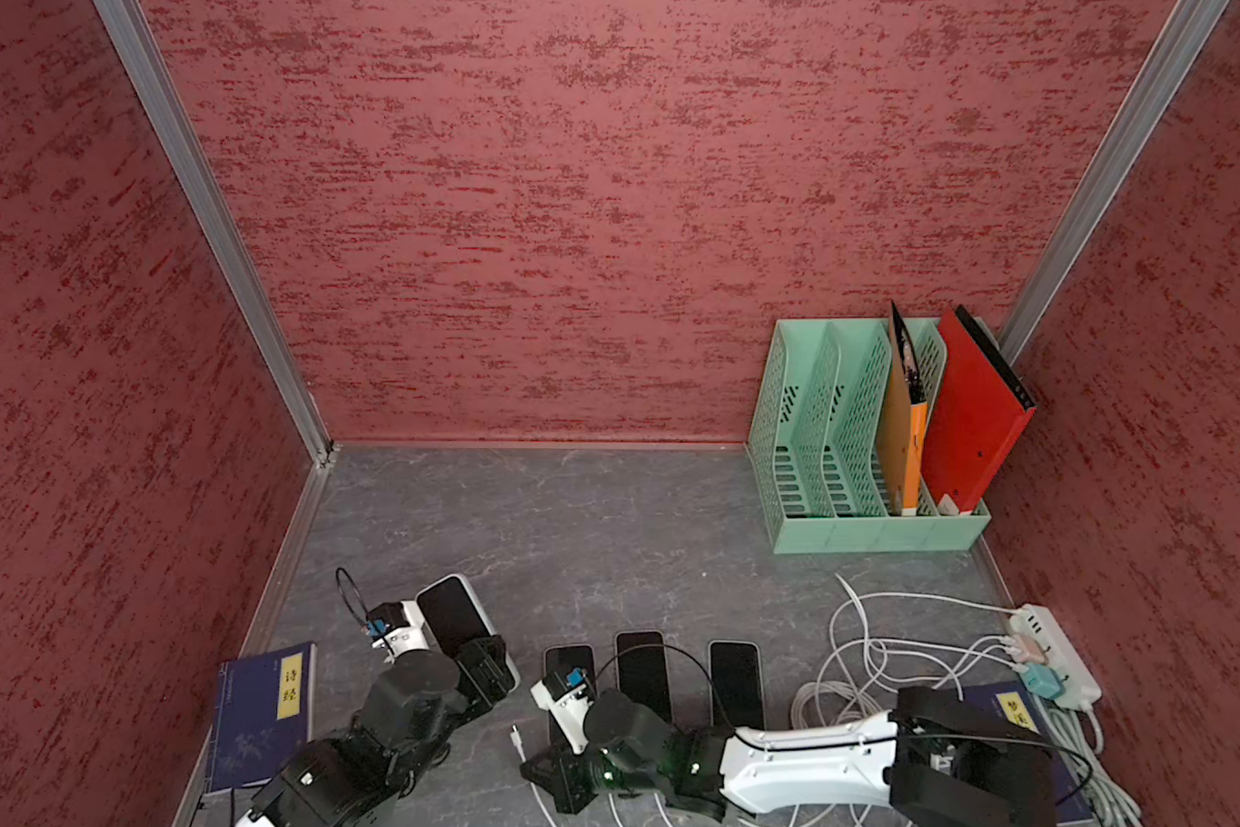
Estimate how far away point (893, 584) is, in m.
1.055
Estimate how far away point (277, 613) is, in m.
1.027
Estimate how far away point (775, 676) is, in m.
0.950
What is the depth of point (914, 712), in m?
0.485
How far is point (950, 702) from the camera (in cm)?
49.0
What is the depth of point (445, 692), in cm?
54.2
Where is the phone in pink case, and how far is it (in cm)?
(640, 668), 92.2 cm
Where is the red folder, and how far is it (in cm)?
(962, 453), 95.0 cm
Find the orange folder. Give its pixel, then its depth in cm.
(906, 442), 91.6 cm
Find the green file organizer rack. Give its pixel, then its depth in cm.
(828, 471), 118.6 cm
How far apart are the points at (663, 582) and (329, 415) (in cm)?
69.3
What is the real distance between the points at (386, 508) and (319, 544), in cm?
12.3
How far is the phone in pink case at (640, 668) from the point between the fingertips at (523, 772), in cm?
22.0
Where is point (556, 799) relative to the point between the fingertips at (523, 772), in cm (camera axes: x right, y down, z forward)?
4.5, -0.4, -8.2
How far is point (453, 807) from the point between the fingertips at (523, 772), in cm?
12.3
